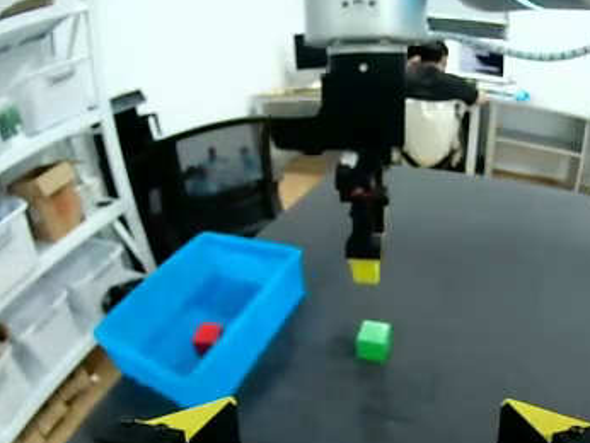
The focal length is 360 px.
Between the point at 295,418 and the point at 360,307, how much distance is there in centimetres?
17.6

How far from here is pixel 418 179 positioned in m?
0.812

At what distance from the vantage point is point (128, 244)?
5.247ft

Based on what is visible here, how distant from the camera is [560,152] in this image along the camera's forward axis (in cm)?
210.5

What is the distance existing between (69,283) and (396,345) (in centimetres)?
141.1

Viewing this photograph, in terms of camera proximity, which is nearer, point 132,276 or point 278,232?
point 278,232

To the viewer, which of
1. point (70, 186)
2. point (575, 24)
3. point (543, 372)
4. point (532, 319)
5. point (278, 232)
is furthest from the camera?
point (575, 24)

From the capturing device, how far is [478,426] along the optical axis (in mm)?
260

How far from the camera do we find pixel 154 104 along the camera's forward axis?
2.017m

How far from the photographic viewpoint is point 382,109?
251 mm

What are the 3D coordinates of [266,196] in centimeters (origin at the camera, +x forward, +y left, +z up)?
(137.6, 10.9, 9.5)

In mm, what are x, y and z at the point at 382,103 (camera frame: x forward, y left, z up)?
(249, -61, 88)

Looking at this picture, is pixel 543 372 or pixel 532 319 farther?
pixel 532 319

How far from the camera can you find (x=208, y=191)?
1.288m

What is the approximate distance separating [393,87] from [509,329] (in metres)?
0.316

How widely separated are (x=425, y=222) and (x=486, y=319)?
268mm

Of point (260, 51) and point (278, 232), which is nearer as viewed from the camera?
point (278, 232)

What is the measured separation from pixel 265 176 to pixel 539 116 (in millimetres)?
2381

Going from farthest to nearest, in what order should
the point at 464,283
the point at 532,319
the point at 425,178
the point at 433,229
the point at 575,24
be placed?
the point at 575,24, the point at 425,178, the point at 433,229, the point at 464,283, the point at 532,319

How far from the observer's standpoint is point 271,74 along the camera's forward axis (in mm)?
2940

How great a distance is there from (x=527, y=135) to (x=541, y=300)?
2635mm

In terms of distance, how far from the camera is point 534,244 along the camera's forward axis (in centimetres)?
51.6

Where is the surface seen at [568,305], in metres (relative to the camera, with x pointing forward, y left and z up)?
(0.374, -0.367, -0.106)
